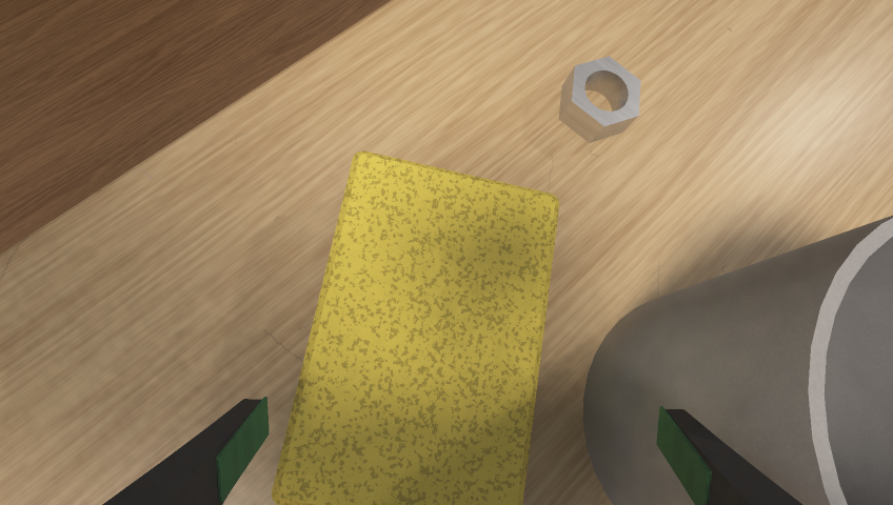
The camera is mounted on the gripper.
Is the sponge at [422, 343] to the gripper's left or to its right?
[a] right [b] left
b
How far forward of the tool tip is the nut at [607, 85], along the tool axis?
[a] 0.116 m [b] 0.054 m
a
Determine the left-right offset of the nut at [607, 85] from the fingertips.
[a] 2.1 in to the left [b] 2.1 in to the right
b
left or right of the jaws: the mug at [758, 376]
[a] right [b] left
a
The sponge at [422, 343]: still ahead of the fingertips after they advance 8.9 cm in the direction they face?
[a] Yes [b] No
b
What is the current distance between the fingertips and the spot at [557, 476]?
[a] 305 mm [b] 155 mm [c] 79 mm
c
